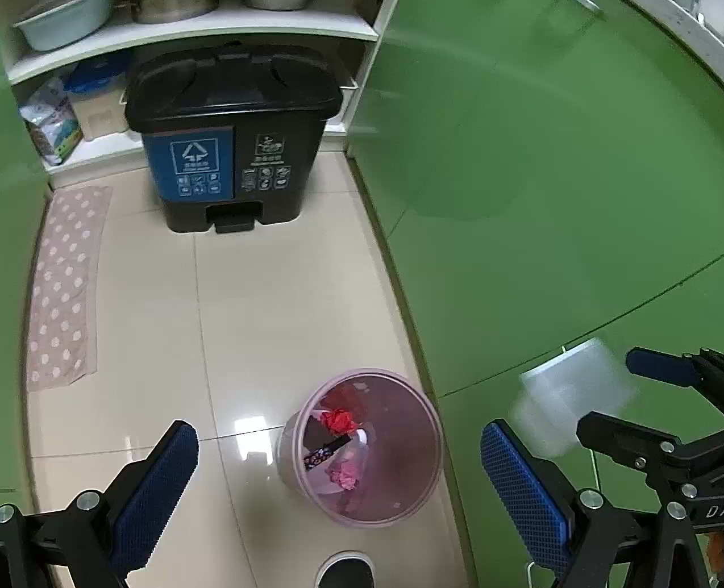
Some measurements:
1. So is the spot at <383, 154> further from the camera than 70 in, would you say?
no
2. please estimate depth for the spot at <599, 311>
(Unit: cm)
33.9 cm
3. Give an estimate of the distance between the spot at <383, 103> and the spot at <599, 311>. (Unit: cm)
66.4 cm
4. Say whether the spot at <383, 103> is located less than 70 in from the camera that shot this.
yes
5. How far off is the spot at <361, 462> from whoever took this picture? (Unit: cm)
57.2 cm
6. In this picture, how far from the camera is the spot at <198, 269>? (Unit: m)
0.746 m
